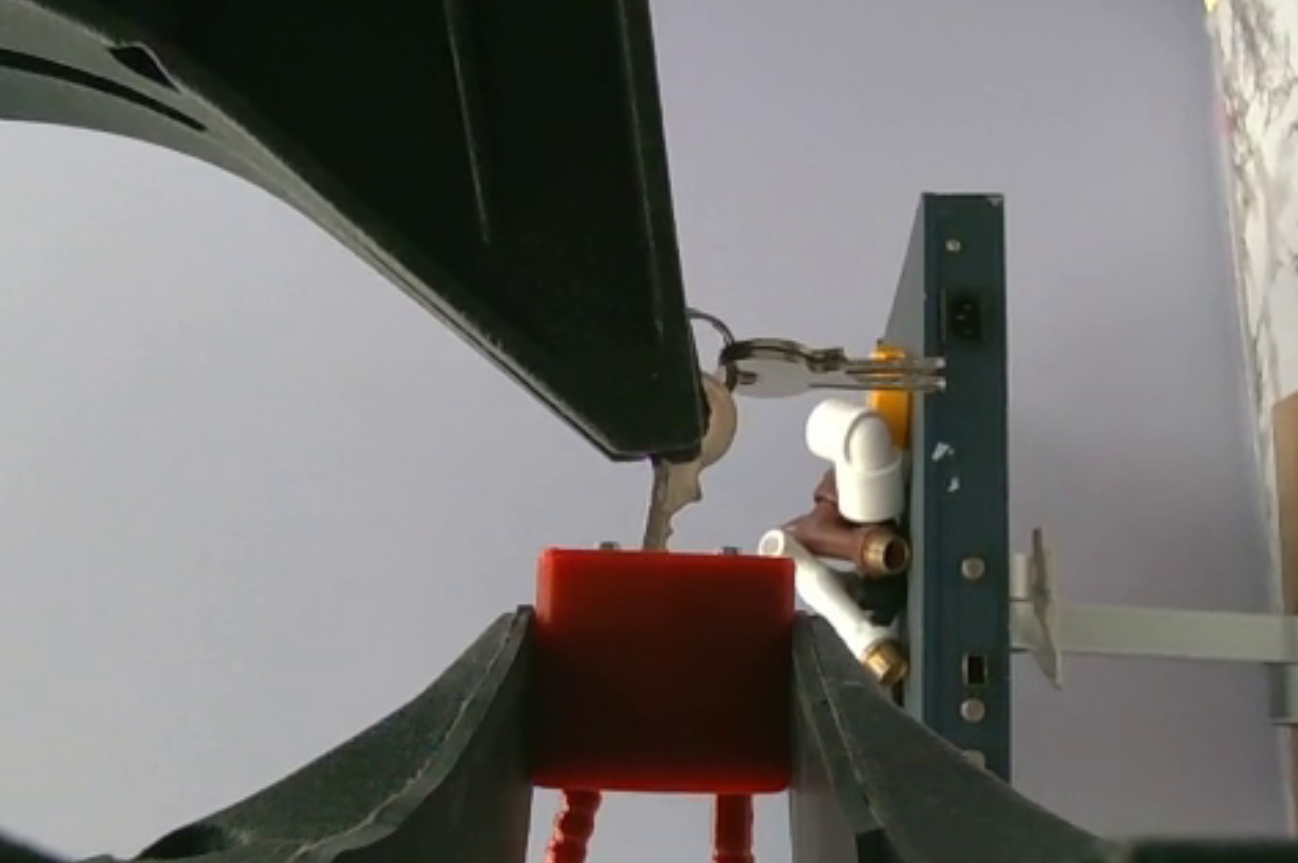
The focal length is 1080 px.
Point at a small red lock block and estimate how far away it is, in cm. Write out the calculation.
Pixel: (661, 647)
Edges: (659, 788), (664, 552)
Size in the image = sqrt((664 - 659)**2 + (788 - 552)**2) = 236 px
Actual size ~ 2.9 cm
Depth = focal length * actual size / size in the image = 1080 * 2.9 / 236 = 13.3 cm
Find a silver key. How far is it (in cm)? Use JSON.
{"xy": [672, 479], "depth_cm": 15.6}
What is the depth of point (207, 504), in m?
0.812
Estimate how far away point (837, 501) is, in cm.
62.0
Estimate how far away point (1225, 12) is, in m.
0.935
